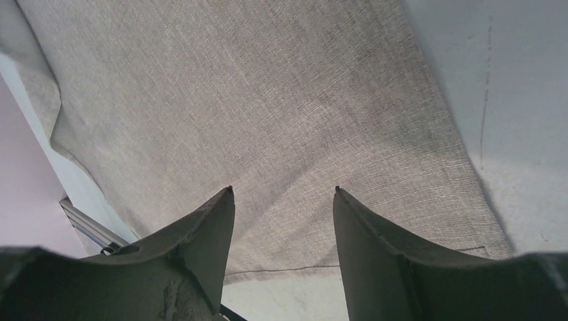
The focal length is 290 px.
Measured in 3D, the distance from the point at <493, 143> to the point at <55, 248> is 880 millimeters.
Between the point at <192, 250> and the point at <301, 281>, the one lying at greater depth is the point at <301, 281>.
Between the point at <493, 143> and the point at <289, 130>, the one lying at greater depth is the point at <289, 130>.
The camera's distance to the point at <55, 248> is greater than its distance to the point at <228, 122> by 464 millimeters.
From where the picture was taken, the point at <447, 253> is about 70 millimeters away.
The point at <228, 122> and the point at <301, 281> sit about 158 millimeters from each other.
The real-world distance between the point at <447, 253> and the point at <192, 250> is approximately 67 millimeters.
